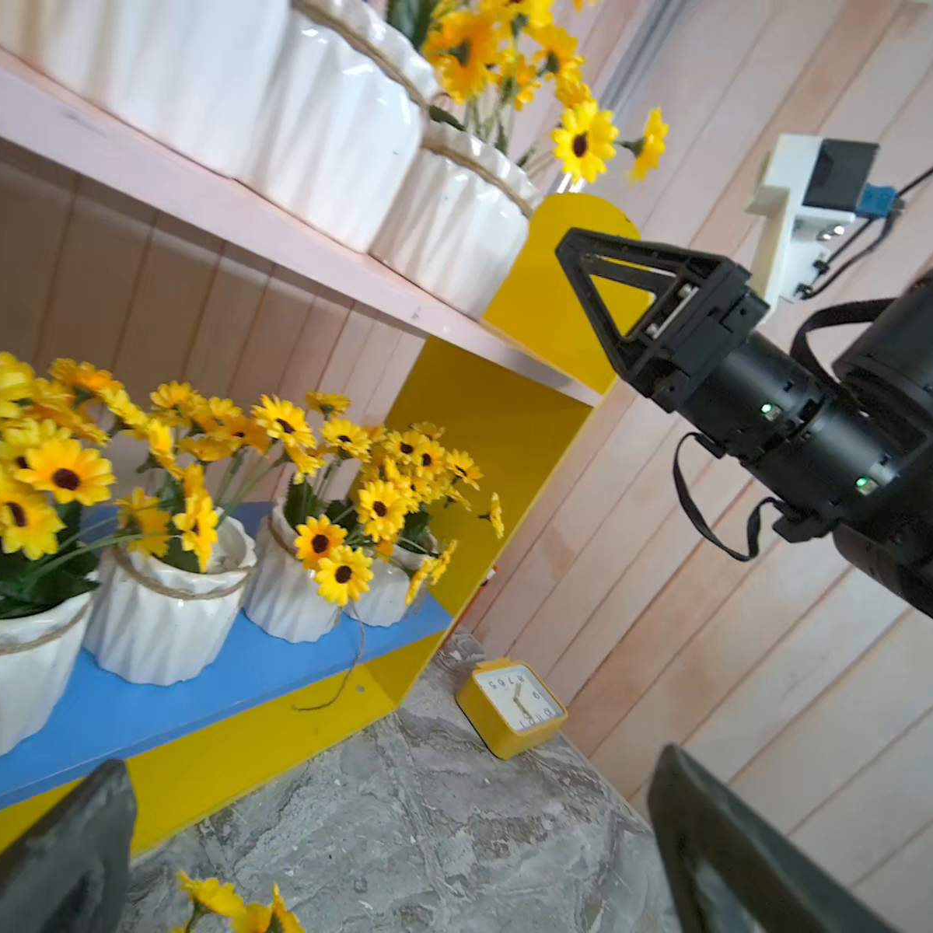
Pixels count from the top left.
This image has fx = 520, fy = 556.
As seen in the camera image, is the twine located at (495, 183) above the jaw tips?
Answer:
yes
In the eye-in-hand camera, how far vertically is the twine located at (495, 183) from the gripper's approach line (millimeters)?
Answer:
94 millimetres up
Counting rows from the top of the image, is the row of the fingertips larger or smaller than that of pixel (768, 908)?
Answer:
smaller
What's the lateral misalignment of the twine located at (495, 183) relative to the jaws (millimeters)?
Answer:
61 millimetres to the right
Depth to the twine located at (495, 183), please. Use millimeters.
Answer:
306 millimetres
